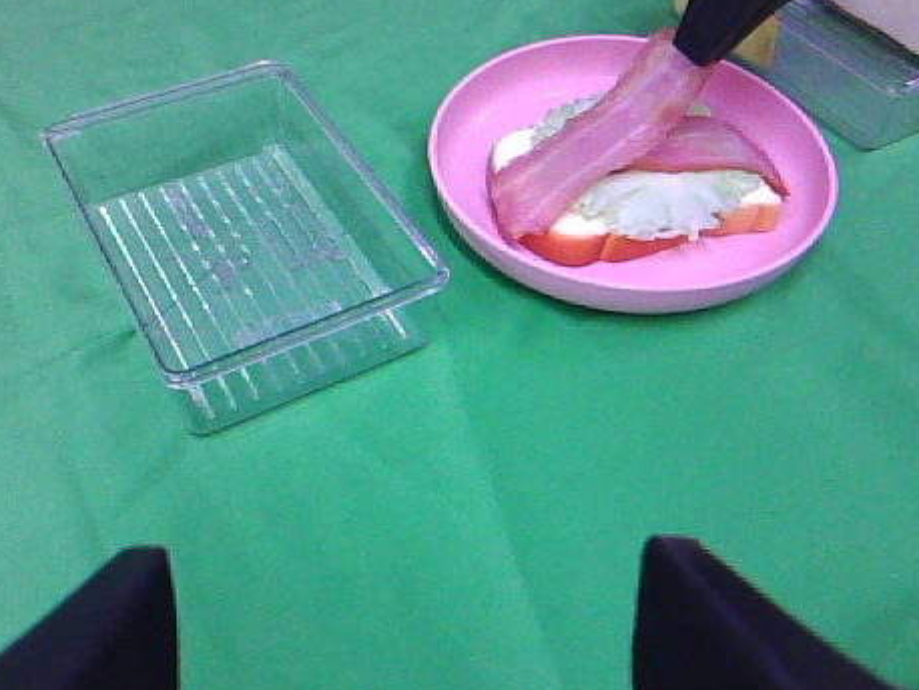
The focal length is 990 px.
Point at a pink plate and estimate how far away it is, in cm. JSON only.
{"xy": [506, 95], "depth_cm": 57.8}
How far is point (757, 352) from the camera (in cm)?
47.4
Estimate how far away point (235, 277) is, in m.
0.50
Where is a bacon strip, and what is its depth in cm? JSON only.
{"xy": [536, 185], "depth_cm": 50.9}
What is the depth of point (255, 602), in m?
0.39
